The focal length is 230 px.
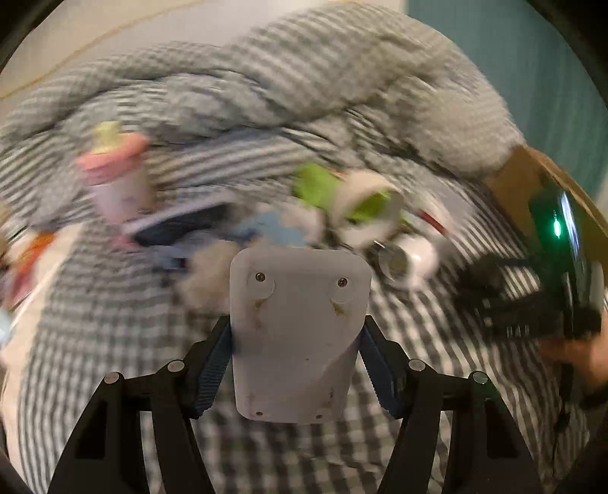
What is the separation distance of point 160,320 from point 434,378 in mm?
206

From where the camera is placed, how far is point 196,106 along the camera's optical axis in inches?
9.52

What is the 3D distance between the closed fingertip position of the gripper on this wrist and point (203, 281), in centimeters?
7.0

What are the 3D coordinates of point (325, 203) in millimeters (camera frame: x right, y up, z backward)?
(30, 57, -232)

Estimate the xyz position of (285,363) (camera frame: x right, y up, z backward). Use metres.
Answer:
(-0.005, -0.049, -0.104)

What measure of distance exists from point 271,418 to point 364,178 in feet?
0.708

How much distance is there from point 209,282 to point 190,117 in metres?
0.242

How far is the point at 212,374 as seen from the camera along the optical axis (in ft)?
0.260

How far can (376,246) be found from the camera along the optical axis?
25.7 centimetres

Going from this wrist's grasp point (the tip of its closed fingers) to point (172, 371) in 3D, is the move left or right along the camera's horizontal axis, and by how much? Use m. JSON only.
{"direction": "left", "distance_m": 0.044}

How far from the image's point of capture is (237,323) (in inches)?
4.01

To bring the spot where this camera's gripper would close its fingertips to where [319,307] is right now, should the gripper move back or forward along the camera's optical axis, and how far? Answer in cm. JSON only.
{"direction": "back", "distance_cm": 3.1}

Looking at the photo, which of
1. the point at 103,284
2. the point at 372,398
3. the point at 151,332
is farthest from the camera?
the point at 103,284

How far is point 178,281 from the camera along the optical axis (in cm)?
22.4

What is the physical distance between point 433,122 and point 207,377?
44.2 centimetres

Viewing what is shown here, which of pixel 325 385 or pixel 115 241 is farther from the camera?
pixel 115 241

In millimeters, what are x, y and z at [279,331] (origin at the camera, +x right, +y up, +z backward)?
(-7, -32, -102)

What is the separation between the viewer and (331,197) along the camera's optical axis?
0.731 ft

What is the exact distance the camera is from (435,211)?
0.266 m

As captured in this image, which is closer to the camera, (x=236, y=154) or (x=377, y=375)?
(x=377, y=375)

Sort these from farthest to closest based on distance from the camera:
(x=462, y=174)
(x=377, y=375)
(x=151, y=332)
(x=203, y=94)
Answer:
(x=462, y=174) → (x=203, y=94) → (x=151, y=332) → (x=377, y=375)

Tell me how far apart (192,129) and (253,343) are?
0.991 feet

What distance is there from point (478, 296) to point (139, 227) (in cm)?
34.1

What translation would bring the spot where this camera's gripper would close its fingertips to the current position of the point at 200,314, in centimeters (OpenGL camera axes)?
(-8.3, -1.3, -6.0)

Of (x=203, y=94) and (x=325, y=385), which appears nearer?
(x=325, y=385)

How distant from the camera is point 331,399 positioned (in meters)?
0.108

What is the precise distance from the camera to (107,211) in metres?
0.207
